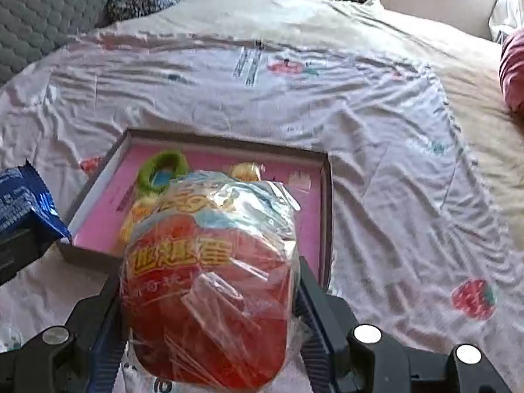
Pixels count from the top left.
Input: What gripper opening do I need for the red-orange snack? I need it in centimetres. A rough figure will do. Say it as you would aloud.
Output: Four centimetres
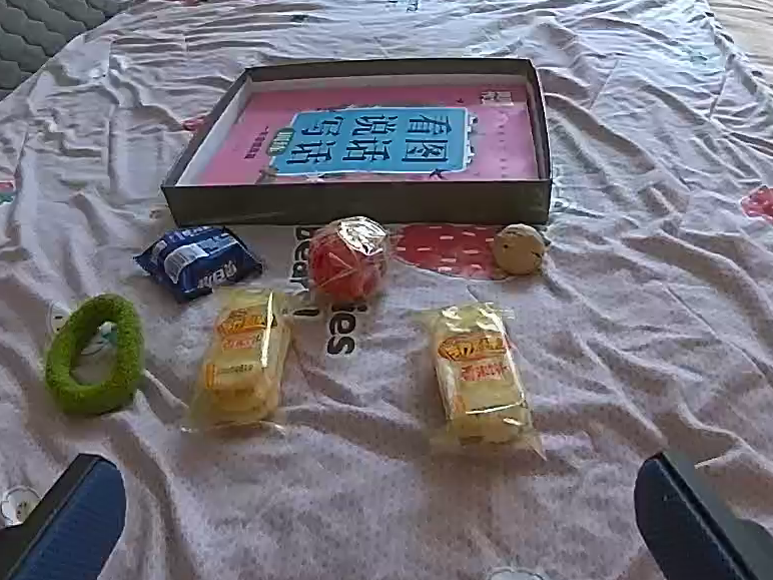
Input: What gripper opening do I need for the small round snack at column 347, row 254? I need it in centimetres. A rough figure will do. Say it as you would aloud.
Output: Five centimetres
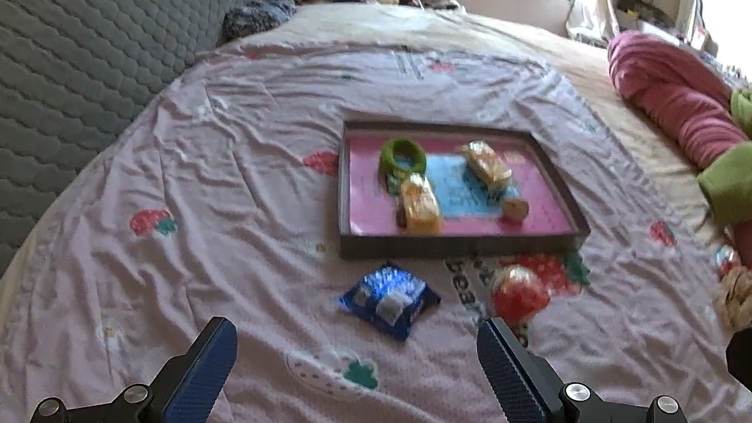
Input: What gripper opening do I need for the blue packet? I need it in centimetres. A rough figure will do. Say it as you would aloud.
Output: Six centimetres
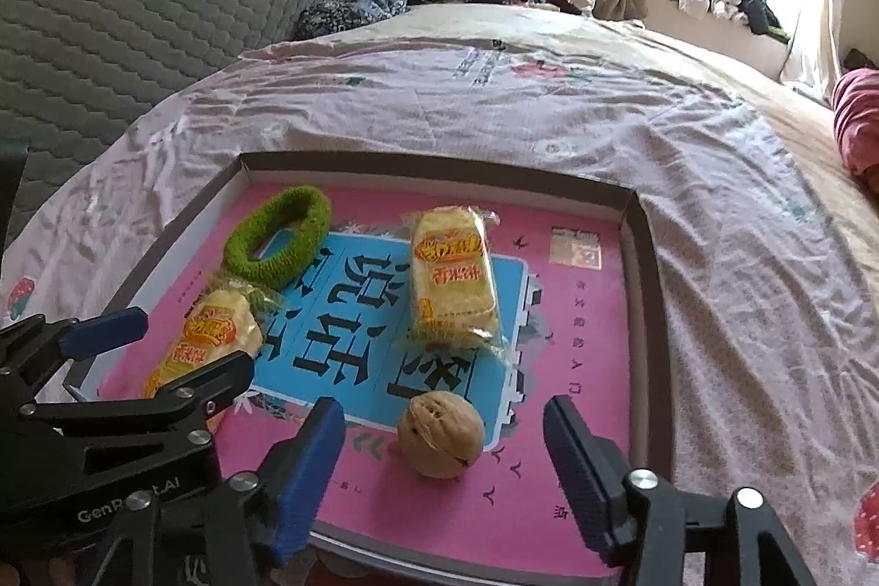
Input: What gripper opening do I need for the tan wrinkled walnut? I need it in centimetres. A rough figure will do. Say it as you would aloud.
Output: Three centimetres
